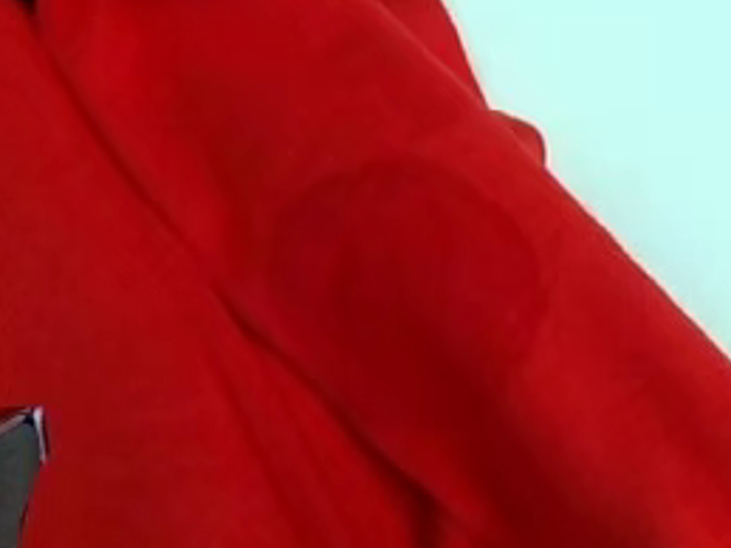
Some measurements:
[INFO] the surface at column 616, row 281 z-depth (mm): 147
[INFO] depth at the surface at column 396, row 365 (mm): 149
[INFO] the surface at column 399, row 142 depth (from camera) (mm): 162
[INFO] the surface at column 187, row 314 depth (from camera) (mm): 157
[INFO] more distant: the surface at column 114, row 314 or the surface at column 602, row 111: surface at column 602, row 111
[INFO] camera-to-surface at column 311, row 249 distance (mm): 158
